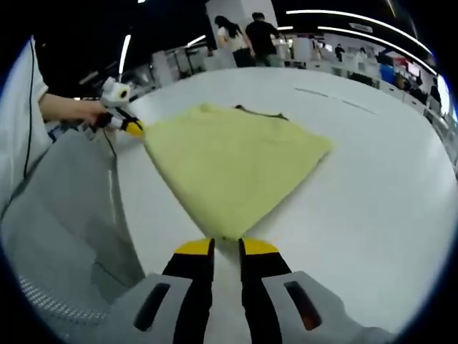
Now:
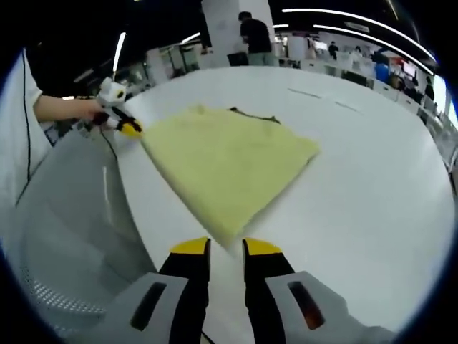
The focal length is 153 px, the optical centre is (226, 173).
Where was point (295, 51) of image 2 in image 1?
[301, 53]
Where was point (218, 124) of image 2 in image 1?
[223, 121]
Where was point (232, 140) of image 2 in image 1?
[238, 137]
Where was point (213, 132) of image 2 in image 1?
[217, 130]
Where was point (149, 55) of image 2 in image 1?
[155, 58]
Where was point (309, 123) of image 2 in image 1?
[319, 121]
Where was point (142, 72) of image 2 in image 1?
[148, 75]
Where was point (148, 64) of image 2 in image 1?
[154, 66]
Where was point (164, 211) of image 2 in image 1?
[161, 213]
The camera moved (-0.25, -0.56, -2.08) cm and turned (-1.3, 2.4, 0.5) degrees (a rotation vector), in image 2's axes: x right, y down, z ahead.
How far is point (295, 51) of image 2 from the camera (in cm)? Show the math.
In image 1: (301, 53)
Lens distortion: too large to triangulate
Depth by eye ≈ 162.1 cm
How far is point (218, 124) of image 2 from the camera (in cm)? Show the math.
In image 1: (223, 121)
Lens distortion: small
With the camera's turn undone = (223, 121) rotated by (1.3, -2.4, -0.5) degrees = (216, 117)
Disparity in y = 117 - 124 = -7 px, too small to triangulate
Depth by eye ≈ 30.9 cm
